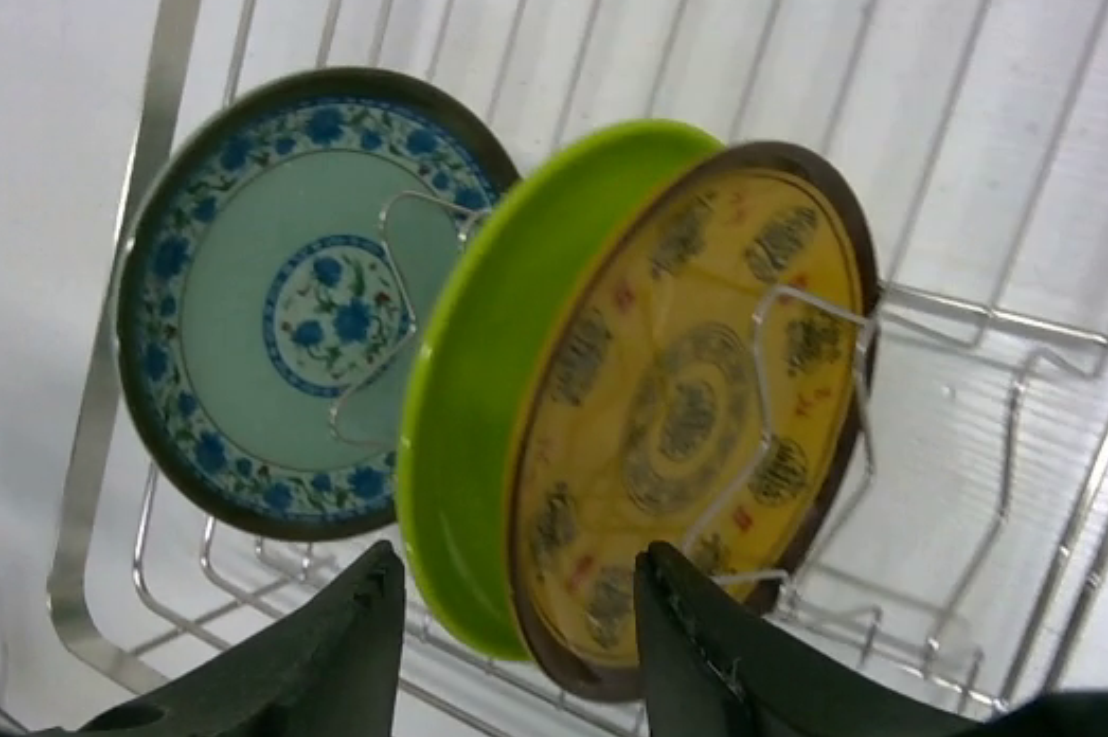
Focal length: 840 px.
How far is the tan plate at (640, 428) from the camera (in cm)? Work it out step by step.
Physical span ≈ 14.4 cm
Edge pixels: (587, 695), (795, 147)
Apparent span = √((795 - 587)² + (695 - 147)²) = 586 px
Distance = focal length × physical span / apparent span = 840 × 14.4 / 586 = 20.6 cm
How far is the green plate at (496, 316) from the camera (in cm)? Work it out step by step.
Physical span ≈ 11.9 cm
Edge pixels: (432, 610), (616, 125)
Apparent span = √((616 - 432)² + (610 - 125)²) = 519 px
Distance = focal length × physical span / apparent span = 840 × 11.9 / 519 = 19.3 cm
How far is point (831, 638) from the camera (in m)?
0.275
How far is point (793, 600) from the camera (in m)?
0.271
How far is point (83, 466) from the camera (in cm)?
27.3
